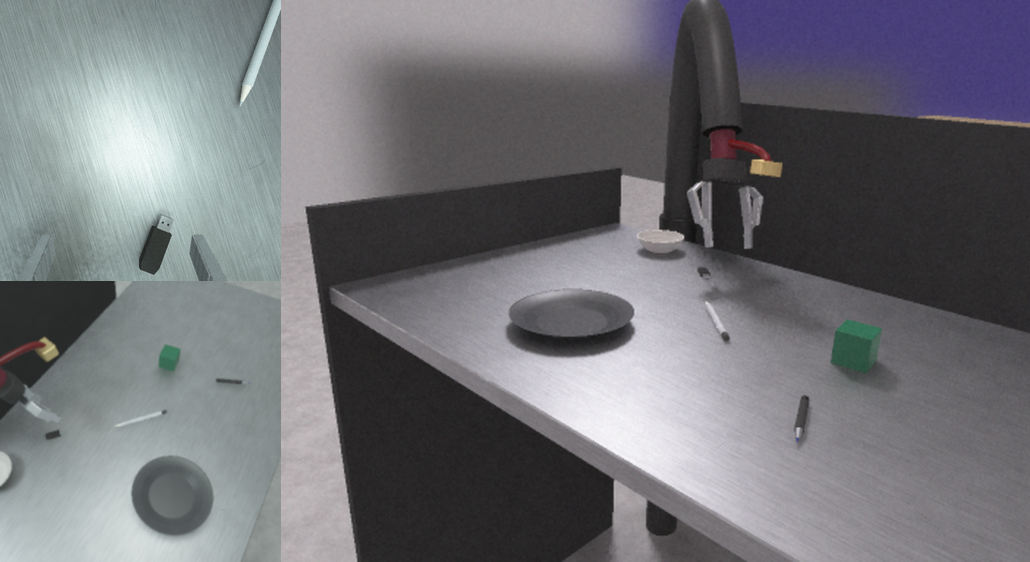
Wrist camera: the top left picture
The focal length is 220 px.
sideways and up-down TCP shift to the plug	2.8 centimeters right and 3.9 centimeters down.
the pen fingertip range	21.7 centimeters.
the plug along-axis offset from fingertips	3.8 centimeters.
